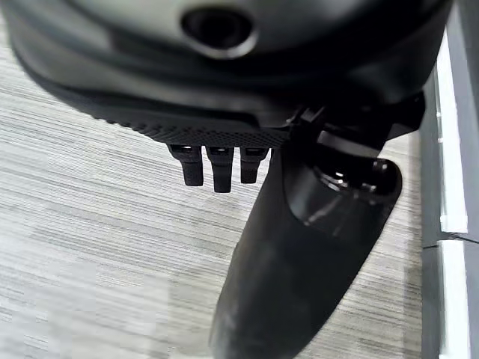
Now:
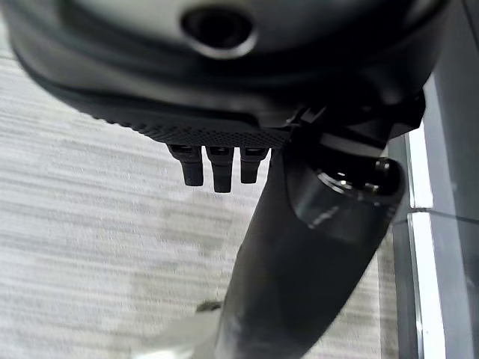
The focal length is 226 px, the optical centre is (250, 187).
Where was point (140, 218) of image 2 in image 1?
[170, 225]
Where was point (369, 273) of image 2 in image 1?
[393, 299]
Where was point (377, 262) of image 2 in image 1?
[403, 288]
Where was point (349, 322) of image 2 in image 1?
[369, 348]
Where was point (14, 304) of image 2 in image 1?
[54, 296]
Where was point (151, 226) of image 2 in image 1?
[179, 233]
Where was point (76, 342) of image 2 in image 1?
[106, 337]
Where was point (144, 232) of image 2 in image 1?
[172, 238]
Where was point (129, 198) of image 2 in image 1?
[161, 206]
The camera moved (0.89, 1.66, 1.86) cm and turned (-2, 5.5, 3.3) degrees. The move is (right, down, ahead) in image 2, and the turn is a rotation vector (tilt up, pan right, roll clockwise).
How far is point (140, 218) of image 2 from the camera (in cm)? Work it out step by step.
In image 1: (170, 225)
Lens distortion: small
Corrected for the turn = (170, 225) rotated by (2, -5.5, -3.3) degrees = (147, 224)
Disparity in x = 147 - 140 = 7 px, too small to triangulate
Estimated depth: about 54.7 cm
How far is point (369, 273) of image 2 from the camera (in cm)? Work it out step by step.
In image 1: (393, 299)
Lens distortion: small
Corrected for the turn = (393, 299) rotated by (2, -5.5, -3.3) degrees = (368, 276)
Disparity in y = 276 - 273 = 3 px, too small to triangulate
Estimated depth: about 57.6 cm
